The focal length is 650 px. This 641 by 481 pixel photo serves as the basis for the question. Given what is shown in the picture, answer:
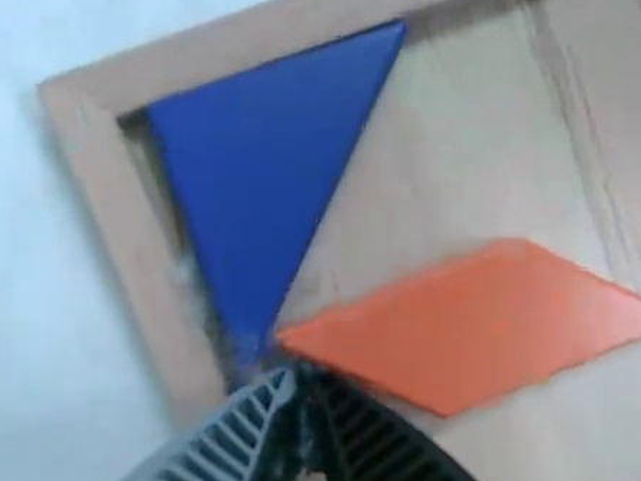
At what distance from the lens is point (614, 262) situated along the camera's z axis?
0.141m

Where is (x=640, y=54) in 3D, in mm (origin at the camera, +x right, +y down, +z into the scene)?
(68, -39, 139)

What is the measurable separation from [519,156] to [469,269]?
27 mm

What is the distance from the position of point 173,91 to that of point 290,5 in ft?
0.093

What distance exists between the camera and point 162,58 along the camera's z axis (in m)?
0.128

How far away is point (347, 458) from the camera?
0.102m

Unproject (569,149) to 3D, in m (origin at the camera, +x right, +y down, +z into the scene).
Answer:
(0.053, -0.019, 0.139)

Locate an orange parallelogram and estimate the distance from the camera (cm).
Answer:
(480, 324), 13.1 cm

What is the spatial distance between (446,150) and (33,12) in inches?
3.34

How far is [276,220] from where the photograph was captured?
0.129 m

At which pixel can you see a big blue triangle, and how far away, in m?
(263,169), 0.128 m

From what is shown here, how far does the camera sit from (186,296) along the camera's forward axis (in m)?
0.131

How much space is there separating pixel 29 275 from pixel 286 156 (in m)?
0.055

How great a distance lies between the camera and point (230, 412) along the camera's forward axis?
108 millimetres

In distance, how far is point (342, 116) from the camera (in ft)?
0.425

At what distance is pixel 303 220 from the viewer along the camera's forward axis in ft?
0.423
